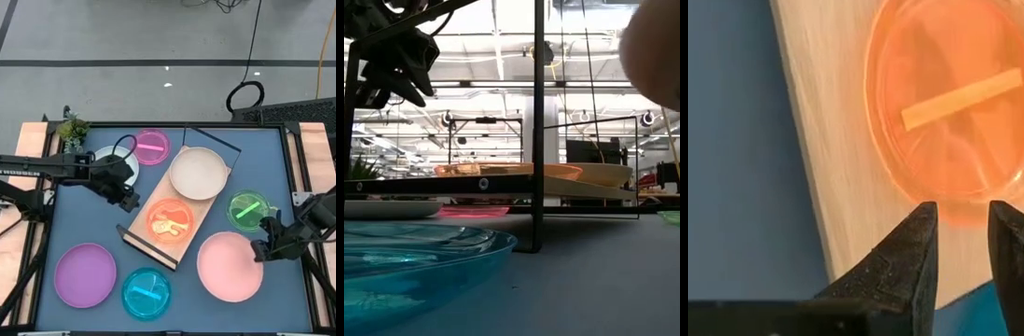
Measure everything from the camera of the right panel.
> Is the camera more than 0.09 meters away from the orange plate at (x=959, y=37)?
yes
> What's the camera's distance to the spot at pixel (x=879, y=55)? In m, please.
The spot at pixel (x=879, y=55) sits about 0.203 meters away.
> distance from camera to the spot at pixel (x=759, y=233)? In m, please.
The spot at pixel (x=759, y=233) sits about 0.227 meters away.
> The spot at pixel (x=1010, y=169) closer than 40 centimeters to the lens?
yes
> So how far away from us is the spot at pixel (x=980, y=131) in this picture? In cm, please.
Estimated at 23.4 centimeters.
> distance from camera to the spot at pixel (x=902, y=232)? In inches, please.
That's 3.3 inches.
